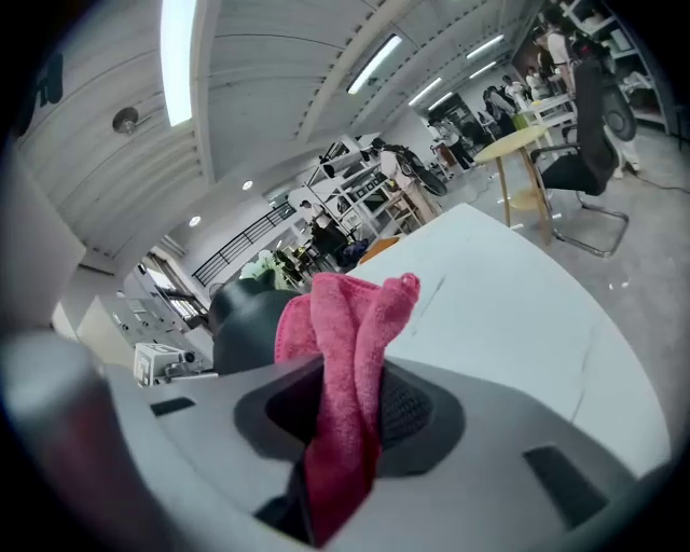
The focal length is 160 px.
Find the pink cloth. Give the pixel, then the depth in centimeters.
(348, 323), 9.7 centimeters
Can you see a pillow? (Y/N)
N
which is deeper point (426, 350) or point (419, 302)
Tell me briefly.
Point (419, 302).
